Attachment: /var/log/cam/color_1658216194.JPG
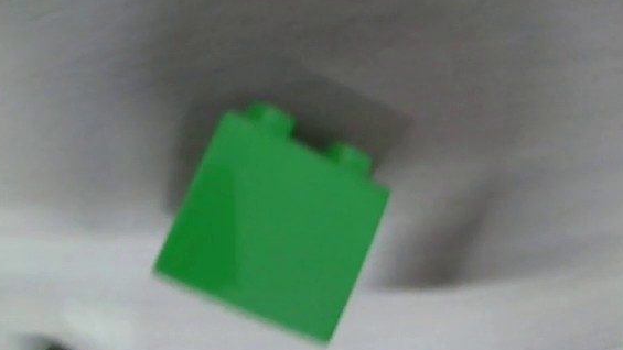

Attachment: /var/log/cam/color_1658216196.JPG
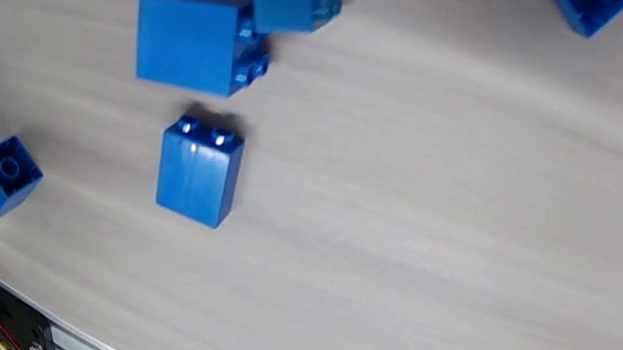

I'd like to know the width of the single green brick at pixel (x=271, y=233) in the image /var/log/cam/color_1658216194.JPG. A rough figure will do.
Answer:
3 centimeters
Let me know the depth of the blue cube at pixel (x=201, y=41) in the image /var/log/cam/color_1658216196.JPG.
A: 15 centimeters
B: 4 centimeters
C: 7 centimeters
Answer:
A
